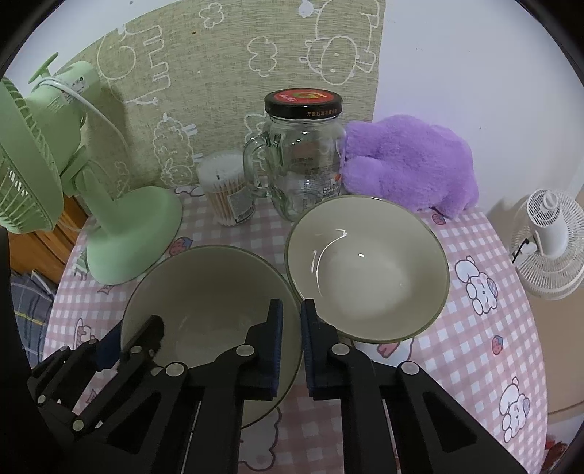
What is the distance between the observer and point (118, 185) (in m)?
0.300

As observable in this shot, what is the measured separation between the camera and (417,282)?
6.62 inches

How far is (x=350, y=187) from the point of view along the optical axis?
0.848 feet

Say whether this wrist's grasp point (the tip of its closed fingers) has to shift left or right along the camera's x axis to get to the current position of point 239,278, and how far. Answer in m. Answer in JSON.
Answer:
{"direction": "left", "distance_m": 0.038}

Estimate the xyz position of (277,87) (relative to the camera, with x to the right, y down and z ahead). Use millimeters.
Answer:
(-15, -202, 226)

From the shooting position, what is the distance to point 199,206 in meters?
0.290

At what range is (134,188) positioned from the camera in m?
0.311

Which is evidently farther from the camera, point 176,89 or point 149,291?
point 176,89

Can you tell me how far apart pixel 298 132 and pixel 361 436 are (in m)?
0.204

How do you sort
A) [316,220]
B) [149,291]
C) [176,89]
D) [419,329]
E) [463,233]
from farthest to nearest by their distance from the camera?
[463,233] > [176,89] > [316,220] > [149,291] > [419,329]

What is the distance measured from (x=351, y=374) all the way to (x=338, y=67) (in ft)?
0.996

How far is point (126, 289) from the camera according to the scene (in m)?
0.215

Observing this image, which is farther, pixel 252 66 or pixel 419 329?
pixel 252 66

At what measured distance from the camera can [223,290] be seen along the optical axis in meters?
0.164

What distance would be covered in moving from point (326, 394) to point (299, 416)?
11.7cm

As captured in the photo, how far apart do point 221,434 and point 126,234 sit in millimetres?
286

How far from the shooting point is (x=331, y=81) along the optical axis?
22.1 cm

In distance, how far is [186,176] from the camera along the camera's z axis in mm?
319

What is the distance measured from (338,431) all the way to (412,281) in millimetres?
142

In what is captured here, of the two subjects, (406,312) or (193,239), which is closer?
(406,312)

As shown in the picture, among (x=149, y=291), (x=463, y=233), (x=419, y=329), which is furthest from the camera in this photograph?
(x=463, y=233)

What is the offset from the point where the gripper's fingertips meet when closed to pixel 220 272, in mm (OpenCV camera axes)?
(-53, -20, 32)

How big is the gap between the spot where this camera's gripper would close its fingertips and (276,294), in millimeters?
17

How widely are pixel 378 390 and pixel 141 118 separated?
367mm

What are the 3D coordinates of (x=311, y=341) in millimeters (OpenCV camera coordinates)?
(9, 37, 86)

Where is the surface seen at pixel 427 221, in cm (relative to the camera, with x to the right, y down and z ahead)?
(18.7, -3.9, 26.4)

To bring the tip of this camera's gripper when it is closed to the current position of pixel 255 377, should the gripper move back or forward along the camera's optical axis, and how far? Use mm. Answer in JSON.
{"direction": "back", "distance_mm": 61}
